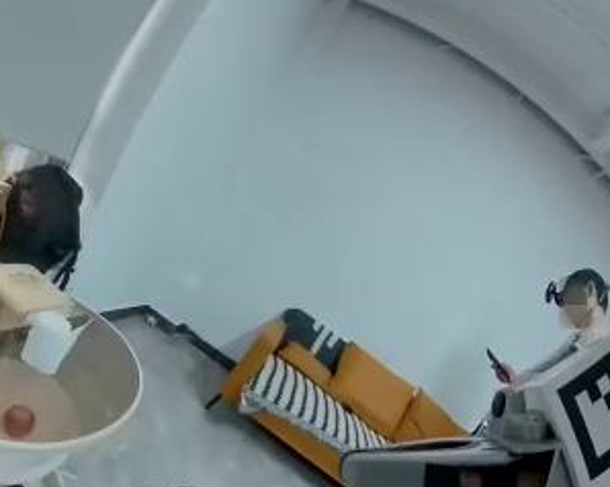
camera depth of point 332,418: 1.60 meters
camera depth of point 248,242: 2.31 meters
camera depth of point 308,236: 2.33 meters
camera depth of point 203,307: 2.29 meters
